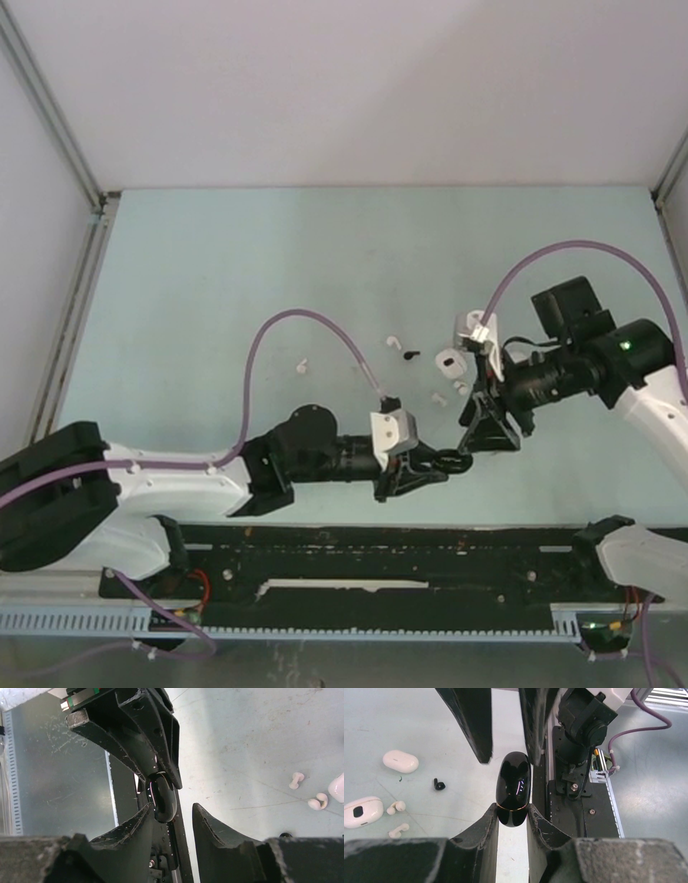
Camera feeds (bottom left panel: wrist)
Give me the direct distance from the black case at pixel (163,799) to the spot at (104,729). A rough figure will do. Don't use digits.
eight centimetres
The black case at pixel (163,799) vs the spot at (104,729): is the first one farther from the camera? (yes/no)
yes
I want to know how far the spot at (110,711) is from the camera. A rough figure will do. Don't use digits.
fourteen centimetres
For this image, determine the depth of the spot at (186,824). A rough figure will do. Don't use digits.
thirty-five centimetres
